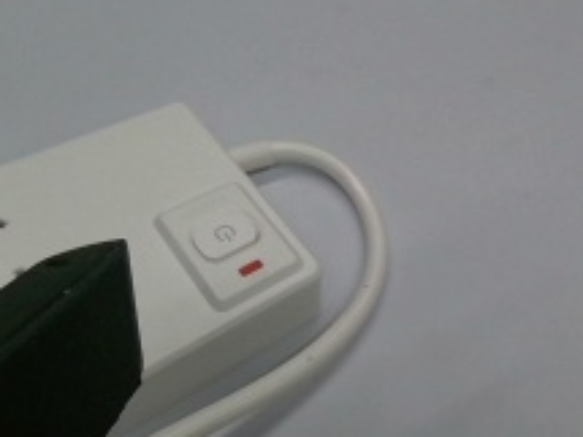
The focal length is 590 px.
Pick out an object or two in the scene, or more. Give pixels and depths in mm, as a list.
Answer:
- white power strip [61, 218]: 180 mm

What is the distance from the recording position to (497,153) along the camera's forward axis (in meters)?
0.237

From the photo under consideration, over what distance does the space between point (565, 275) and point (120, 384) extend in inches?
6.55

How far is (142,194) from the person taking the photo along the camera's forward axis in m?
0.186

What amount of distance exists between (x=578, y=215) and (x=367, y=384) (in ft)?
0.368

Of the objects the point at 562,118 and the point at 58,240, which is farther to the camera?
the point at 562,118

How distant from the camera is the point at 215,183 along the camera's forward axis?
189 mm

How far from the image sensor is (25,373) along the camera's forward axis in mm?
71

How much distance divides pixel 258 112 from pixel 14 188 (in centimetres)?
9.7

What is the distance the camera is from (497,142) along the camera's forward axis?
0.241m

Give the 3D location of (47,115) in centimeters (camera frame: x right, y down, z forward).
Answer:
(-9.2, -3.9, 24.2)

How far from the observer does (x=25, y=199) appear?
18.4cm

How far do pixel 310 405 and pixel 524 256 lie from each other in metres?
0.096

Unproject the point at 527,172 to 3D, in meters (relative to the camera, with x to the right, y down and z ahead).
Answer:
(0.097, -0.019, 0.231)

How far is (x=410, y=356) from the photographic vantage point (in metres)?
0.180

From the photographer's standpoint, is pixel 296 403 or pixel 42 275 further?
pixel 296 403

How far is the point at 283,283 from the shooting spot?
0.549ft

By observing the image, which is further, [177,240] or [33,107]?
[33,107]
